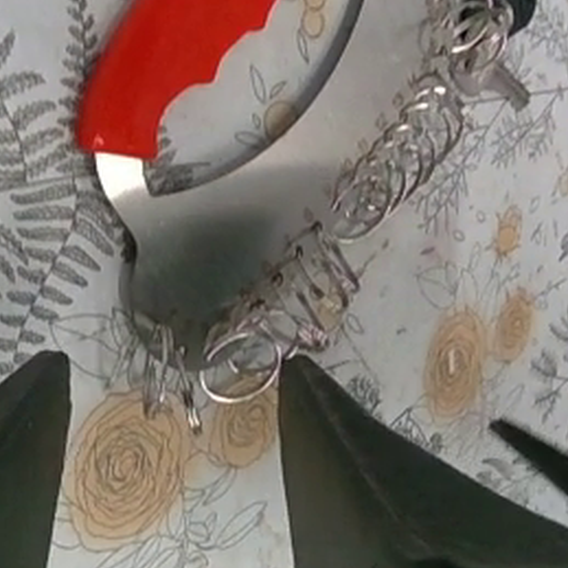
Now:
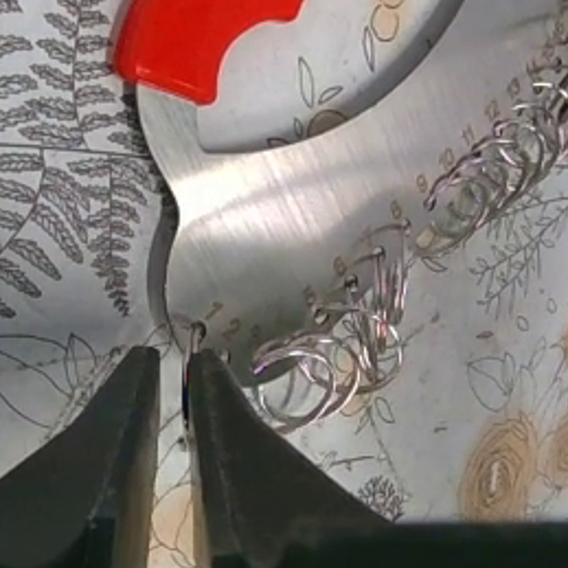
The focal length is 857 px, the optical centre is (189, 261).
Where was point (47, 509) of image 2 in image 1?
on the gripper
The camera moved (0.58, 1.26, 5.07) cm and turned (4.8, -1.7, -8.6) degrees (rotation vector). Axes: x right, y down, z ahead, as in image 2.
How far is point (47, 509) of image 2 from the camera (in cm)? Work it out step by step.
Same point in image 1: it moves with the camera, so can't triangulate
Depth by eye ≈ 8.2 cm
